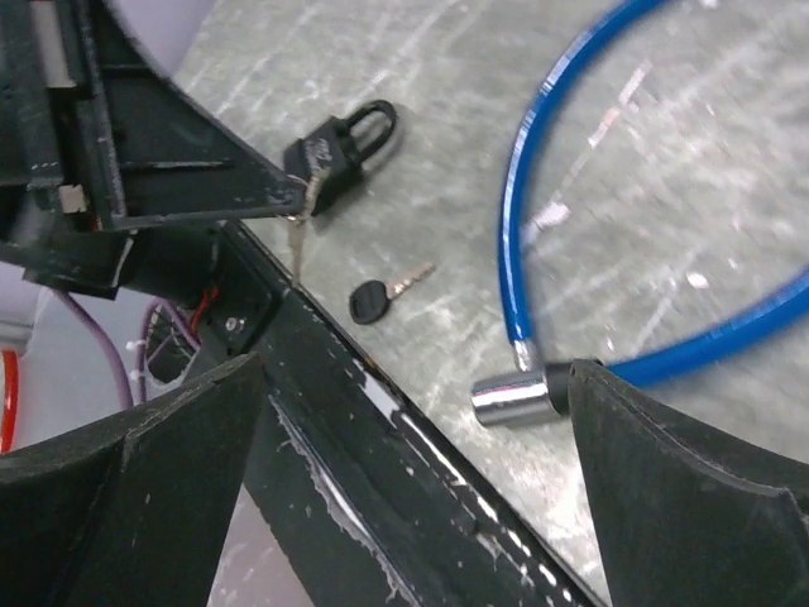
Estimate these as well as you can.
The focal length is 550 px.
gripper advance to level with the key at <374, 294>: 14.0 cm
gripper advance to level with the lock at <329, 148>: 23.5 cm
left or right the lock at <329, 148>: left
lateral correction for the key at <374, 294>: left
